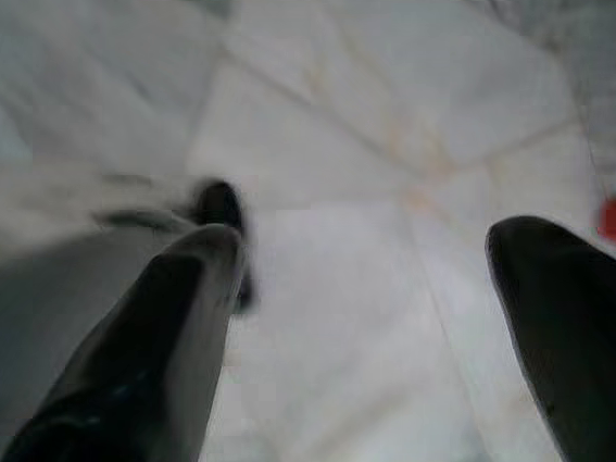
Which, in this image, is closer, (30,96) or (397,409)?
(30,96)

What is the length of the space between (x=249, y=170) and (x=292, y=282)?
176 millimetres

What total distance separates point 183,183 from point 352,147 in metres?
0.247

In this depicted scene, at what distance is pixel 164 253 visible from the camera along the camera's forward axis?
78 mm

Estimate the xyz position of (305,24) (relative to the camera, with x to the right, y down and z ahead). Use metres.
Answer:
(-0.003, -0.288, 0.611)

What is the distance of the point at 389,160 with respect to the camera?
0.647 m

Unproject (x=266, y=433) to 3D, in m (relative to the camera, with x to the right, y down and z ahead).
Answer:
(-0.064, 0.314, 0.690)

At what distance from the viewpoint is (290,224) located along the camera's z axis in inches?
25.41

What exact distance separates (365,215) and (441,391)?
31.3 centimetres

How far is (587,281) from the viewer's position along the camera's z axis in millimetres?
68

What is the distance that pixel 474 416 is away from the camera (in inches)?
28.43

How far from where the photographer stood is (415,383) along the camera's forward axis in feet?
2.304

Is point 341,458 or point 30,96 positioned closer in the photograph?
point 30,96

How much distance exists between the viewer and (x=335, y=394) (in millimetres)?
691

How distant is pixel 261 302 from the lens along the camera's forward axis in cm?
65.8

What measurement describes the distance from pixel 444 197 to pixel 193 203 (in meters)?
0.370

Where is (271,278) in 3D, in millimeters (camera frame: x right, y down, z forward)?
(-54, 71, 653)

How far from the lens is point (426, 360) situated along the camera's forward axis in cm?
69.8

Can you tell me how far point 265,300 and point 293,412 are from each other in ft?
0.609

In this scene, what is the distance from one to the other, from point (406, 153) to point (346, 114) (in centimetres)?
10.7
